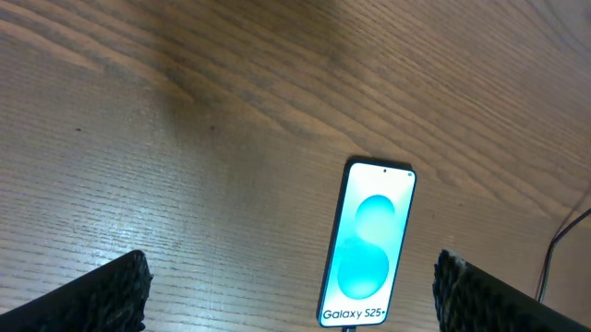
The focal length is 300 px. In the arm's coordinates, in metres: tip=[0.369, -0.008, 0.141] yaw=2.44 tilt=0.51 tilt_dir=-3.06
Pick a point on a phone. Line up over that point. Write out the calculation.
Phone: at (379, 183)
Where the gripper would land: (226, 190)
Offset right in the image ~ 0.134 m
Offset up in the image ~ 0.001 m
Image right, in the arm's axes = (cos(yaw), sin(yaw)) = (cos(2.44), sin(2.44)) = (-0.764, 0.645)
Image up, in the arm's axes = (-sin(yaw), cos(yaw)) = (-0.645, -0.764)
Move = offset right * image right + offset up * image up = 0.134 * (-0.764, 0.645) + 0.001 * (-0.645, -0.764) = (-0.103, 0.086) m
Goal = tip + move = (0.369, -0.008) + (-0.103, 0.086) = (0.266, 0.078) m
Length of the move = sqrt((-0.103)**2 + 0.086**2) = 0.134 m
Lined up before the move (within 0.02 m)? 0.134 >= 0.02, so no
